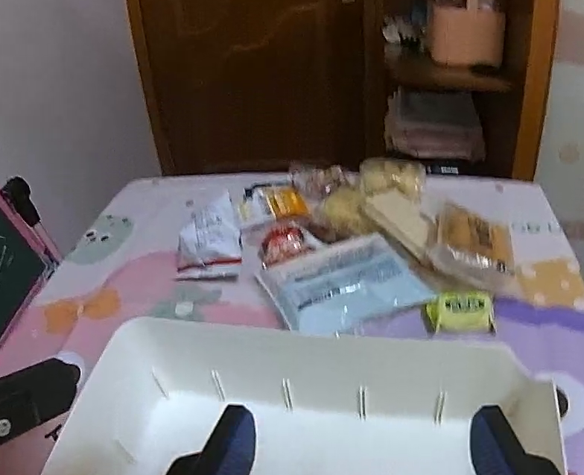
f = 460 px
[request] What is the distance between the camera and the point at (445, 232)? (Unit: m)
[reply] 0.44
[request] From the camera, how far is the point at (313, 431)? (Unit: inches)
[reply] 13
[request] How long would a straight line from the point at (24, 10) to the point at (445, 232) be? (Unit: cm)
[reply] 125
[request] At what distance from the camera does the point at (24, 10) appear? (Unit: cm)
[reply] 100
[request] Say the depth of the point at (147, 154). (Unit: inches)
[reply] 70
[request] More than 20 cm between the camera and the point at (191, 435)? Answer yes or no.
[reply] Yes.
